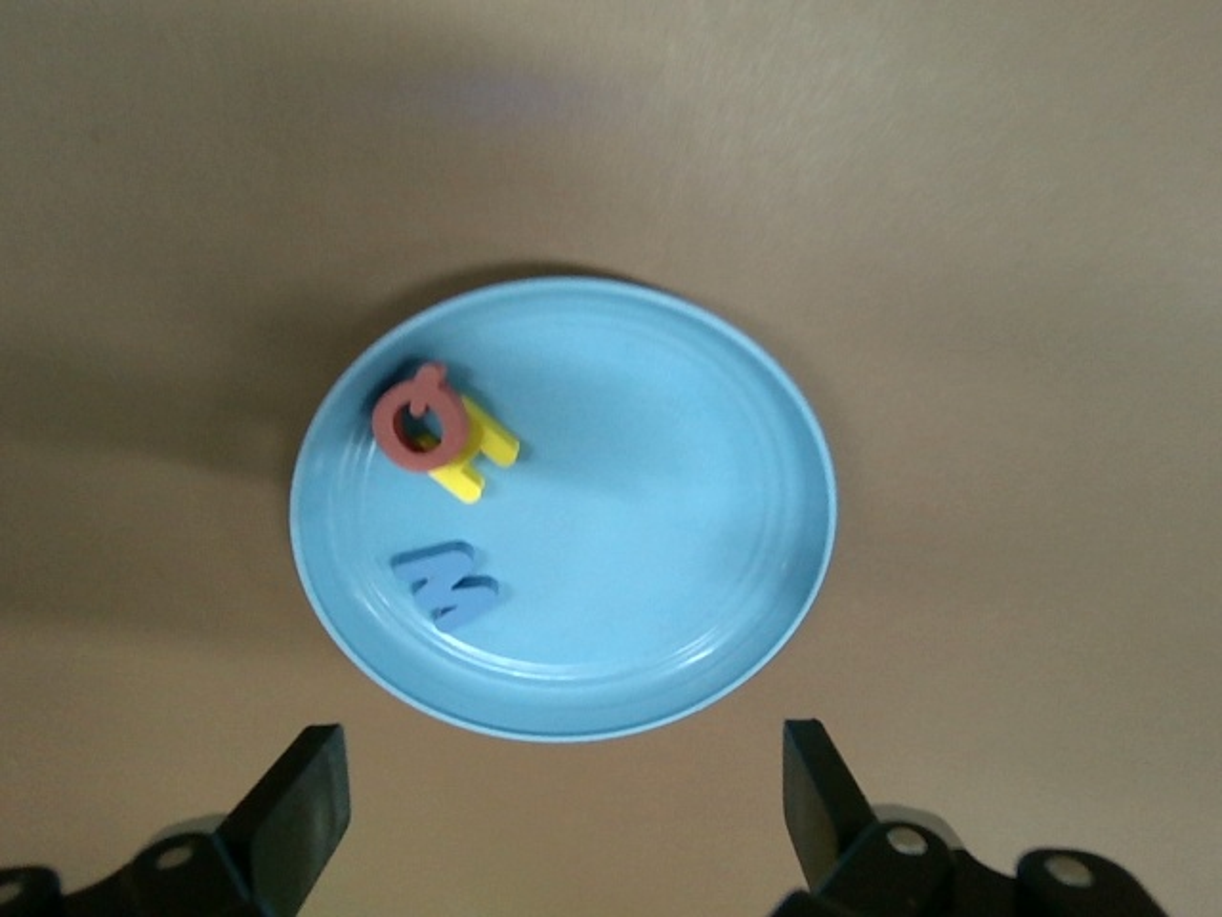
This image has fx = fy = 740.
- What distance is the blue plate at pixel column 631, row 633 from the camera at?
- 31.5 cm
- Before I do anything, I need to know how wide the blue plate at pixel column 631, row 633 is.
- 19.4 cm
